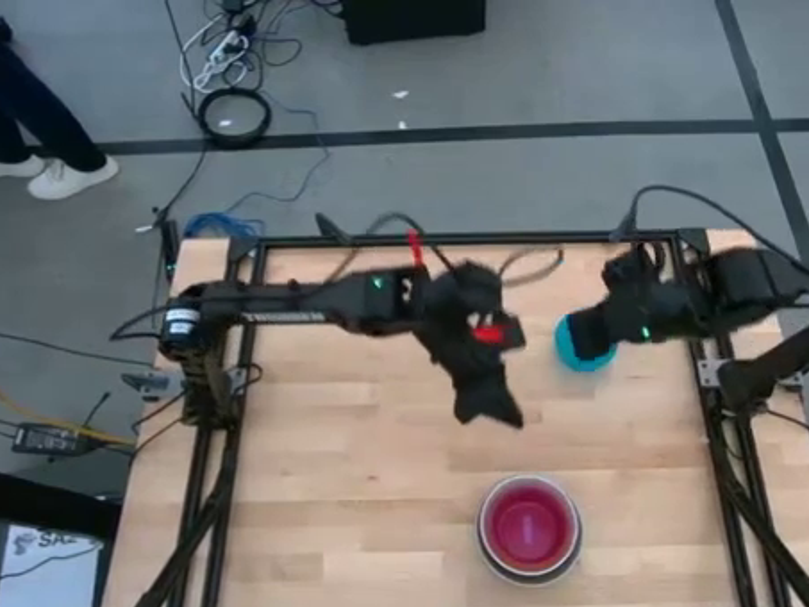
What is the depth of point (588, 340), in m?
0.68
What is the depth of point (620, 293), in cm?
60.7
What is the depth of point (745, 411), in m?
0.92
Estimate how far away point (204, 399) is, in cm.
88.4
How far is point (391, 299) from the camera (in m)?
0.65
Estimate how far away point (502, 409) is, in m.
0.70
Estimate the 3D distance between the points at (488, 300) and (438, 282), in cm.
5.9
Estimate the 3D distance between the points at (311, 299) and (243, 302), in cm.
7.6
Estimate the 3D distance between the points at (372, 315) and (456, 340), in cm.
10.8
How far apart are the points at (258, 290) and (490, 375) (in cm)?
28.4
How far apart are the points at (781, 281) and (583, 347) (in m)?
0.22
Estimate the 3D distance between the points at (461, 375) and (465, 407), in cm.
6.8
